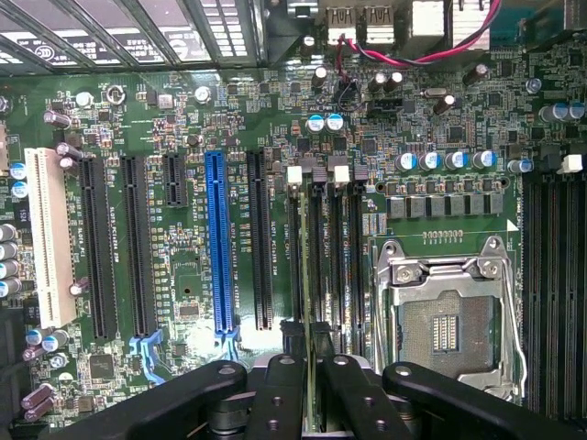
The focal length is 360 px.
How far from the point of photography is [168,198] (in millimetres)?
182

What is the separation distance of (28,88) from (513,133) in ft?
0.82

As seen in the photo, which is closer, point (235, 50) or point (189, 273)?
point (235, 50)

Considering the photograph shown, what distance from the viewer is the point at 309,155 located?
7.31 inches

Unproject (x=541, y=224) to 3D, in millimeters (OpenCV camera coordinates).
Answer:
(134, 0, 192)

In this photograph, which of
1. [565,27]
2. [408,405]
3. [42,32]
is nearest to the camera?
[408,405]

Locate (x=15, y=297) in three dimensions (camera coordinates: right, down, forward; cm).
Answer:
(-14.2, 3.7, 18.2)

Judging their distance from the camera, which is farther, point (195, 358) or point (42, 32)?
point (195, 358)

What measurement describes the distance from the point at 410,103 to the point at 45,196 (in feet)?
0.61

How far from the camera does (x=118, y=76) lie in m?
0.18

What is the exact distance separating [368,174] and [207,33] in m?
0.10

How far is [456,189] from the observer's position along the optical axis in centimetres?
19.0

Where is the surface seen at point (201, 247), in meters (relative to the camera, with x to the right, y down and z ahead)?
(-0.047, 0.012, 0.187)

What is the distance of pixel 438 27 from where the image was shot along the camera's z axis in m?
0.16

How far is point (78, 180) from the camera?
18.0 centimetres

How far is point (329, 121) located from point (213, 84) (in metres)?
0.06

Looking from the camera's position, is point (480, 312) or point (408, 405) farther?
point (480, 312)

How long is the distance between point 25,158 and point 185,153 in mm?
73

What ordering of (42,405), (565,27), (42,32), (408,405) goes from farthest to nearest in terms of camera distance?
1. (42,405)
2. (565,27)
3. (42,32)
4. (408,405)

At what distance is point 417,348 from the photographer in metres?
0.19

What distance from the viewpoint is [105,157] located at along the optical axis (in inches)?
7.15

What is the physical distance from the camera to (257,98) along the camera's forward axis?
183 millimetres

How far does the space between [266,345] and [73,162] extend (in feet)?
0.43
